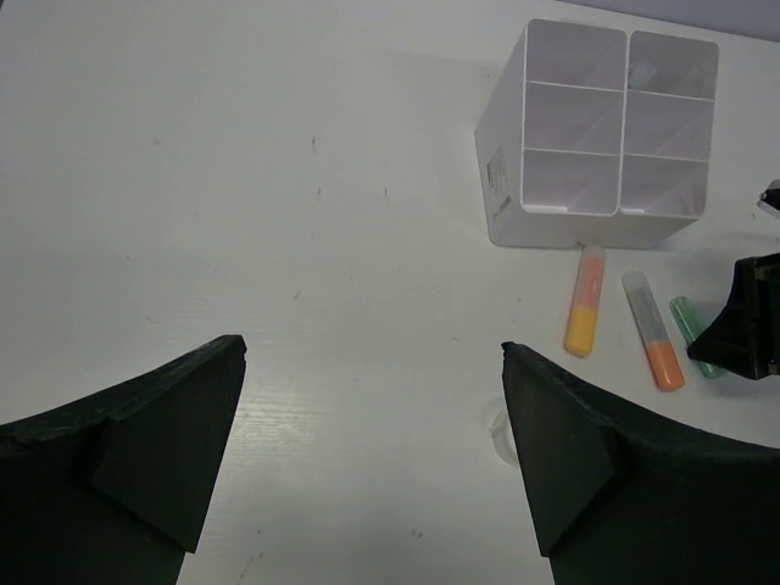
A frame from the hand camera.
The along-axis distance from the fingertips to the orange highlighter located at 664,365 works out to 15.1 cm.
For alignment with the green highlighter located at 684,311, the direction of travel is right.
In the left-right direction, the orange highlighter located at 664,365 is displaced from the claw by 25.9 cm to the right.
